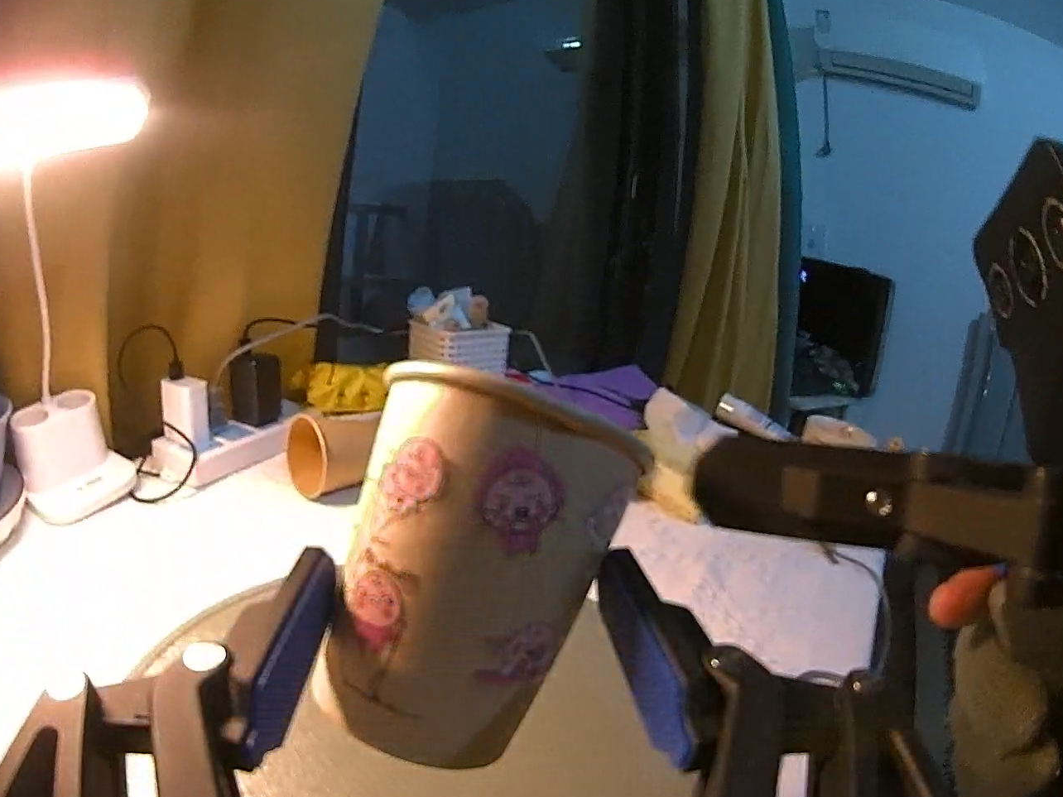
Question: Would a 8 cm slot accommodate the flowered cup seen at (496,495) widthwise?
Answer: Yes.

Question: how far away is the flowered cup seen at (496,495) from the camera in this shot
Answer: The depth is 0.092 m.

